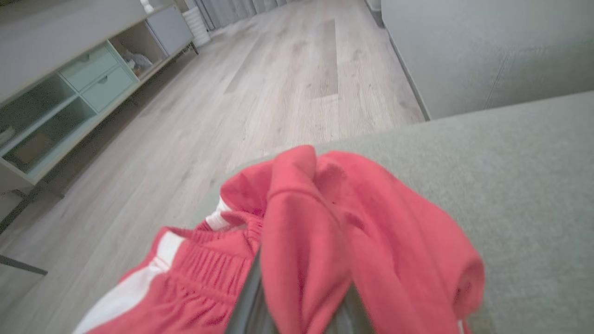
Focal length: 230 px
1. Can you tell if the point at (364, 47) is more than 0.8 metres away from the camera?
yes
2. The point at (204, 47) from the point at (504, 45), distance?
2.90 metres
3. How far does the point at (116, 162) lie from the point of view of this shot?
1.28 metres
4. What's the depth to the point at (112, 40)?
1.84 metres
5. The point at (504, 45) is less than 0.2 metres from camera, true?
no
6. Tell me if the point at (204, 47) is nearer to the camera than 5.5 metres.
yes
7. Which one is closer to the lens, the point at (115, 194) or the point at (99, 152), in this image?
the point at (115, 194)
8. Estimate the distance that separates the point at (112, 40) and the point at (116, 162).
1.32 metres
